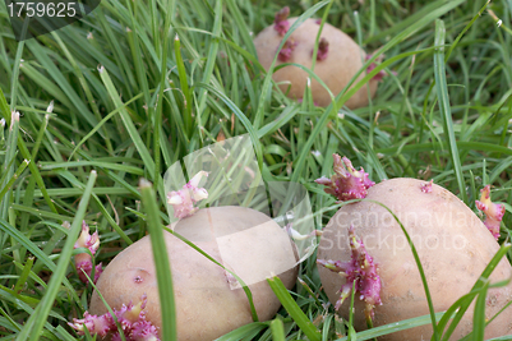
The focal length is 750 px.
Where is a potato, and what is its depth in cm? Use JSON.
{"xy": [437, 256], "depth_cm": 25.0}
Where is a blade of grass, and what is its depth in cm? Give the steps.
Position in the image: (446, 104)
Endpoints: (436, 21), (464, 202)
Span in the image = √((464 − 436)² + (202 − 21)²) = 183 px
True span ≈ 7.4 cm
Distance = focal length × true span / span in the image = 750 × 7.4 / 183 = 30.3 cm
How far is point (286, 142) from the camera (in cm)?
34.9
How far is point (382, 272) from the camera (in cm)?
25.0
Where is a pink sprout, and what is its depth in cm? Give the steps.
Position in the image: (129, 328)
Endpoints: (69, 325), (158, 335)
Span in the image = √((158 − 69)² + (335 − 325)²) = 90 px
True span ≈ 3.0 cm
Distance = focal length × true span / span in the image = 750 × 3.0 / 90 = 25.0 cm
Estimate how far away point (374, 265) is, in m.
0.249
